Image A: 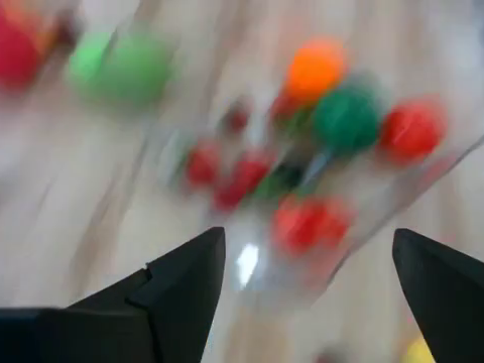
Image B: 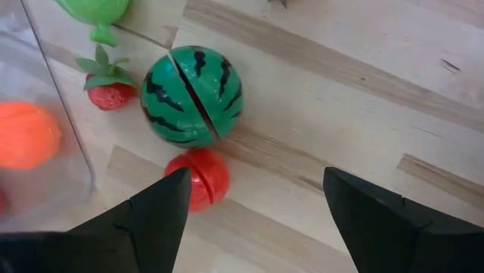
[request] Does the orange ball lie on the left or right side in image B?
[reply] left
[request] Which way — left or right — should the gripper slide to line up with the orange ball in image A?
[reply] right
